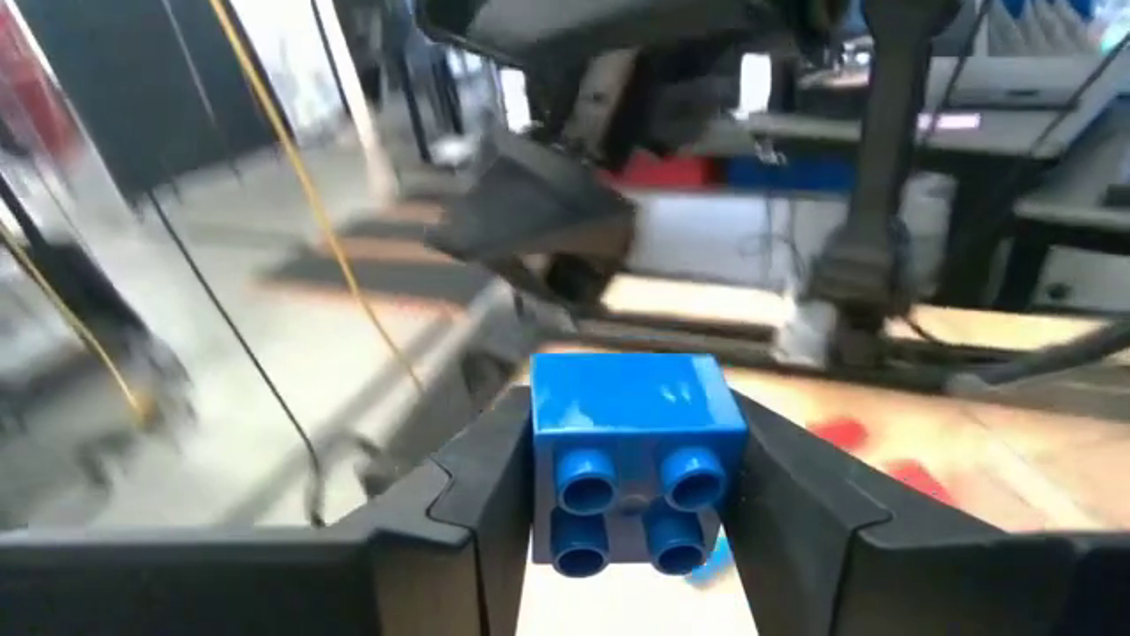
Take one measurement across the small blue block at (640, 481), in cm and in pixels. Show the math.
Actual size ≈ 3.6 cm
Endpoints: (640, 354), (640, 562)
Apparent size = 562 - 354 = 208 px
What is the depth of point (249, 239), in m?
3.614
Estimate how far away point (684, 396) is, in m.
0.091
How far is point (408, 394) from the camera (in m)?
2.078
